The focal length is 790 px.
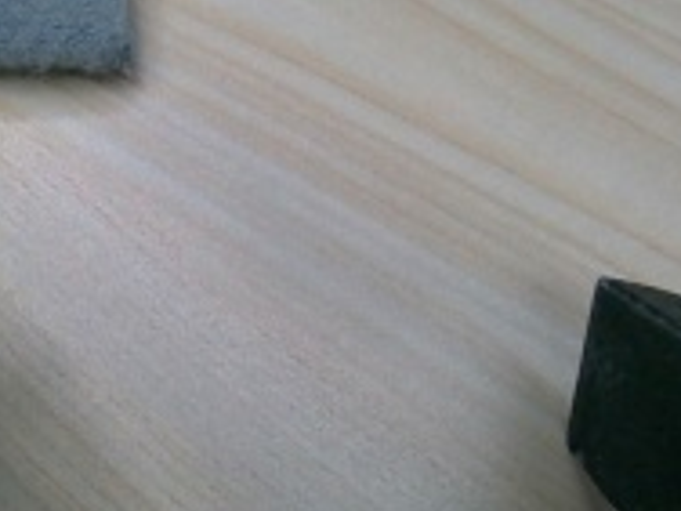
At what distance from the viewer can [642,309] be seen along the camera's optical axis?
0.085m

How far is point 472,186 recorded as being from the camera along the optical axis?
0.126 metres

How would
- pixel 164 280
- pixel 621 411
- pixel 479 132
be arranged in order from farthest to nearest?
pixel 479 132
pixel 164 280
pixel 621 411

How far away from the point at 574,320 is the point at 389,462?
0.034 m

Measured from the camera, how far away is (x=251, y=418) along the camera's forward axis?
0.102 meters

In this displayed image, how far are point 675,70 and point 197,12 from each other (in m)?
0.081

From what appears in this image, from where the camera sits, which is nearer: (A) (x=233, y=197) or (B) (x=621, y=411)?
(B) (x=621, y=411)

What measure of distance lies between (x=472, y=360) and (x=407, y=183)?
29 mm

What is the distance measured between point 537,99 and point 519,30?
0.050 ft

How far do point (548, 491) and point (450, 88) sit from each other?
65 millimetres

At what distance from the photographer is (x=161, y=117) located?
0.404 feet

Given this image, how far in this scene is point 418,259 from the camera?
0.118 m

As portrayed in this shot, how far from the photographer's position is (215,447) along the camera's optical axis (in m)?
0.099

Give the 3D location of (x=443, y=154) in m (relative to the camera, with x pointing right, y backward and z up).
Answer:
(0.015, -0.129, 0.016)

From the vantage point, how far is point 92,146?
11.8 centimetres

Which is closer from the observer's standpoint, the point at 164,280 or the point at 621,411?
the point at 621,411

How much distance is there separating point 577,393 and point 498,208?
31 millimetres

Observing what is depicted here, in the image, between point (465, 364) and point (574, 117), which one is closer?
point (465, 364)

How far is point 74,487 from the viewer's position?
0.093 meters

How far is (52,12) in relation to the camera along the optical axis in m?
0.122

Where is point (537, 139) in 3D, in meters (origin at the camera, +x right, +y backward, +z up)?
(0.030, -0.133, 0.018)

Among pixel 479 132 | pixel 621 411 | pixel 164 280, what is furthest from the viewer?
pixel 479 132

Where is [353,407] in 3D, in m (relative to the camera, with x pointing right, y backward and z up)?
(0.001, -0.105, -0.020)
